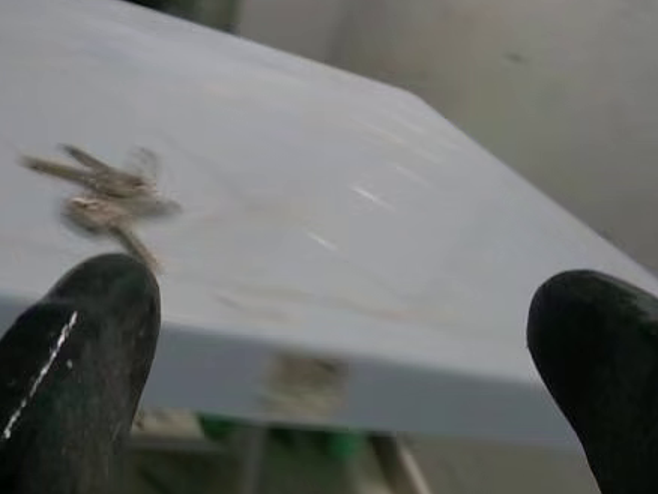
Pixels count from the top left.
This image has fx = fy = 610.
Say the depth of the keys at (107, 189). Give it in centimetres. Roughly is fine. Relative to the camera, the keys at (107, 189) sits at a depth of 28 cm.
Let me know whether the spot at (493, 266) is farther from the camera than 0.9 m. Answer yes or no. no
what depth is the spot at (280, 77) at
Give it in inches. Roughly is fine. Looking through the camera, the spot at (280, 77) is about 28 in away.
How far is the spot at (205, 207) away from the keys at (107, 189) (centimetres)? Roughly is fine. The segment joining the spot at (205, 207) and the keys at (107, 189) has a length of 5 cm.
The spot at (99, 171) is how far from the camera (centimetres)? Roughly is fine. The spot at (99, 171) has a depth from the camera of 29 cm.
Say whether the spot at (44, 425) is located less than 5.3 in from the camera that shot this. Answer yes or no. yes
